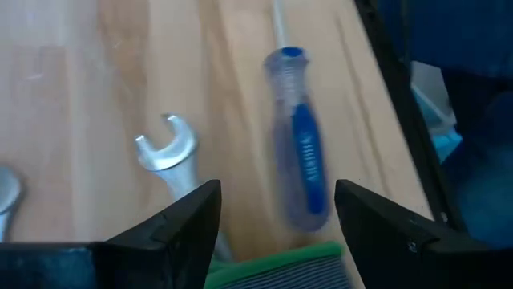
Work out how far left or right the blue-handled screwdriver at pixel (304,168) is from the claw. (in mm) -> I'd say 12 millimetres right.
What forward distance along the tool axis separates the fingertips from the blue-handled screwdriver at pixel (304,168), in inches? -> Still 0.7 inches.
